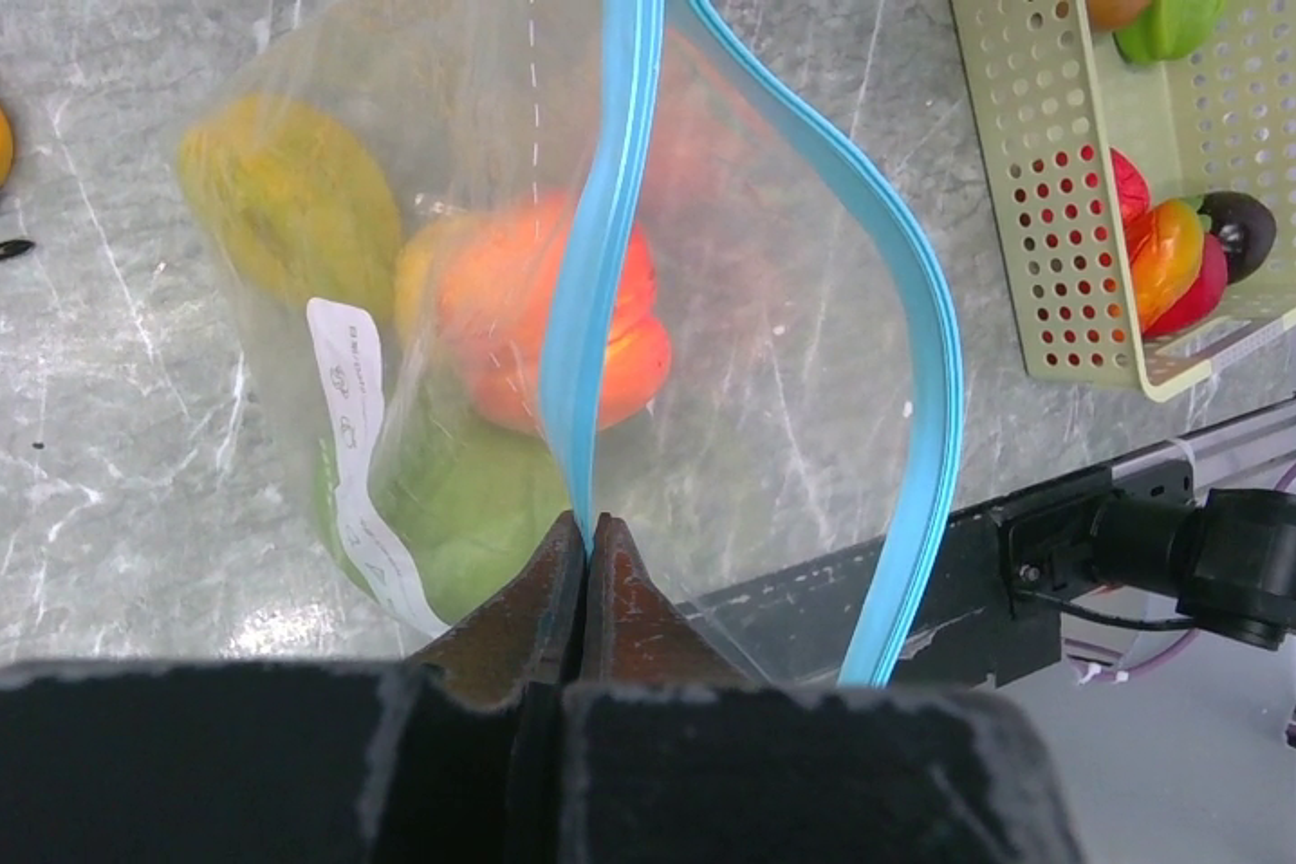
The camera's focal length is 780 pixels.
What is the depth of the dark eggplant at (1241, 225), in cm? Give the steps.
Real size ≈ 5.5 cm
Edge pixels: (1227, 192), (1259, 268)
Apparent size = √((1259 - 1227)² + (268 - 192)²) = 82 px
Depth = focal length · real size / apparent size = 780 · 5.5 / 82 = 52.3 cm
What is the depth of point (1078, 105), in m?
0.419
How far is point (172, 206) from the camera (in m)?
0.303
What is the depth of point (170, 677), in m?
0.034
